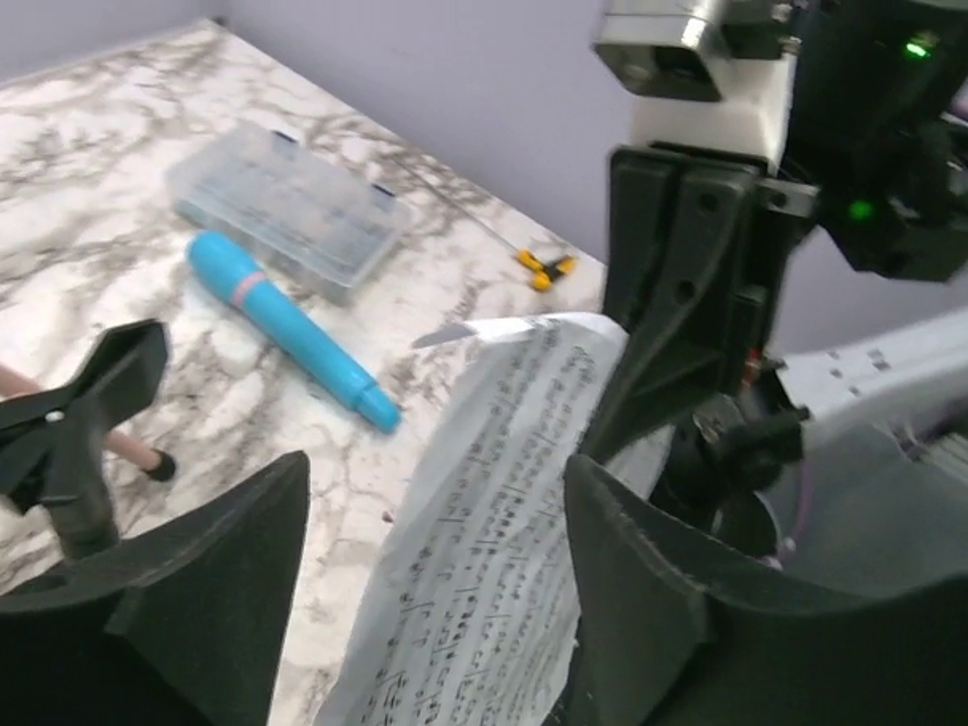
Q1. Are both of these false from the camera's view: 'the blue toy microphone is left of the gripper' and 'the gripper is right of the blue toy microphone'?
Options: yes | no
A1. no

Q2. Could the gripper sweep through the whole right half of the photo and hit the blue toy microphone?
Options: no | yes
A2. no

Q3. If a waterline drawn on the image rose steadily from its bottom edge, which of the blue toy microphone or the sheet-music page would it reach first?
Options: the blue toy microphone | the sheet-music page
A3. the sheet-music page

